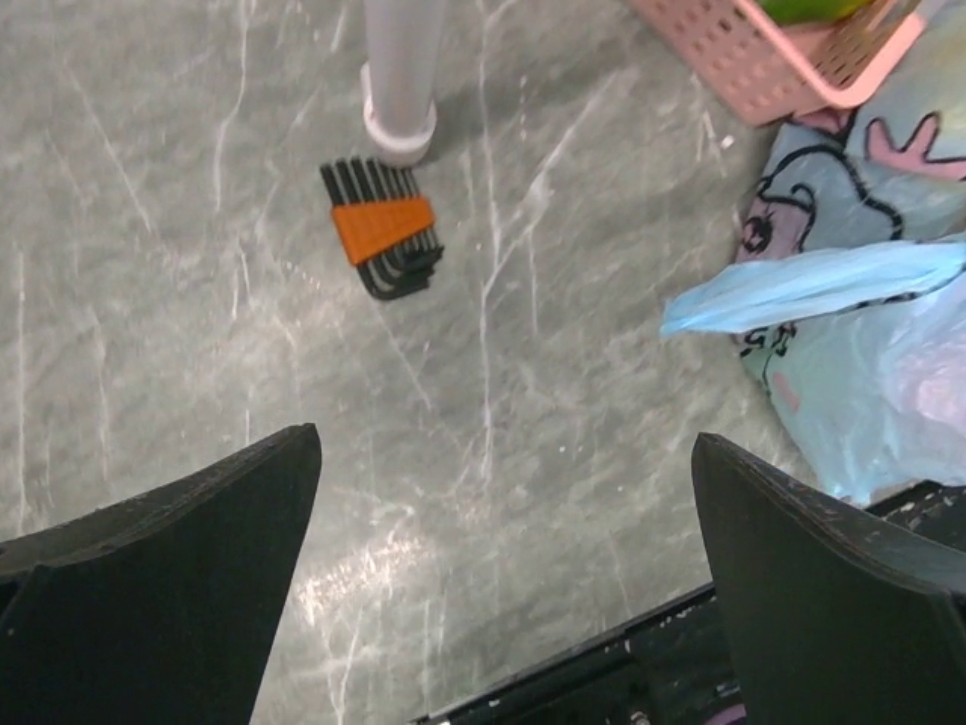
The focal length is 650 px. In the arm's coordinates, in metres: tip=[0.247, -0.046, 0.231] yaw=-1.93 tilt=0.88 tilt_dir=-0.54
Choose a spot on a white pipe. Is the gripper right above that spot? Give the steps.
White pipe: at (399, 91)
Where the gripper would land: (436, 387)
Offset right in the image: about -0.024 m
Offset up in the image: about 0.123 m
Image right, in the arm's axes = (cos(yaw), sin(yaw)) = (cos(-1.93), sin(-1.93)) = (-0.352, -0.936)
Image up, in the arm's axes = (-sin(yaw), cos(yaw)) = (0.936, -0.352)
Move = offset right * image right + offset up * image up = -0.024 * (-0.352, -0.936) + 0.123 * (0.936, -0.352) = (0.124, -0.021) m
Goal = tip + move = (0.247, -0.046) + (0.124, -0.021) = (0.371, -0.067) m
Length of the move = sqrt(0.124^2 + (-0.021)^2) = 0.126 m
Lined up (within 0.02 m)? 0.126 >= 0.02, so no
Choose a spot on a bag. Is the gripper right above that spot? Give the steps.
Bag: at (950, 348)
Where the gripper would land: (436, 387)
Offset right in the image: about 0.217 m
Offset up in the image: about 0.025 m
Image right, in the arm's axes = (cos(yaw), sin(yaw)) = (cos(-1.93), sin(-1.93)) = (-0.352, -0.936)
Image up, in the arm's axes = (-sin(yaw), cos(yaw)) = (0.936, -0.352)
Move = offset right * image right + offset up * image up = 0.217 * (-0.352, -0.936) + 0.025 * (0.936, -0.352) = (-0.053, -0.212) m
Goal = tip + move = (0.247, -0.046) + (-0.053, -0.212) = (0.194, -0.258) m
Length of the move = sqrt((-0.053)^2 + (-0.212)^2) = 0.219 m
Lined up (within 0.02 m)? 0.219 >= 0.02, so no
